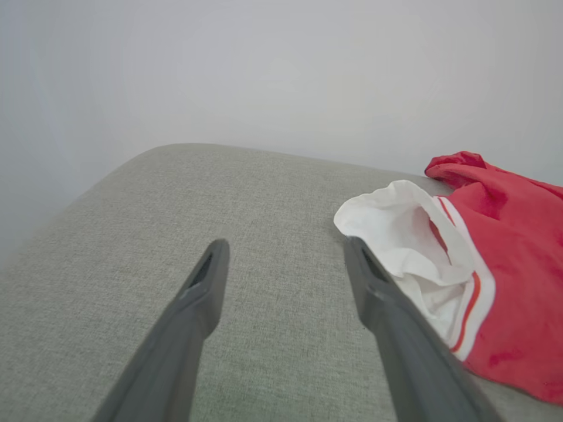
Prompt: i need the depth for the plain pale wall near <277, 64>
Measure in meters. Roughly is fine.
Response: That's 0.46 m.

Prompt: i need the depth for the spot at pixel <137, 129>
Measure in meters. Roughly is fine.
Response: That's 0.57 m.

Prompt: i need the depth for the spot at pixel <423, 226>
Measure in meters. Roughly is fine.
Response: That's 0.23 m.

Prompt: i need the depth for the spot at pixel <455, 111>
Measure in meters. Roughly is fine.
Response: That's 0.46 m.

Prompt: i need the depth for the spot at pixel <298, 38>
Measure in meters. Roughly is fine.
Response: That's 0.43 m.

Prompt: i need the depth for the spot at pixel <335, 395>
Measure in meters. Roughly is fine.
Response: That's 0.16 m.

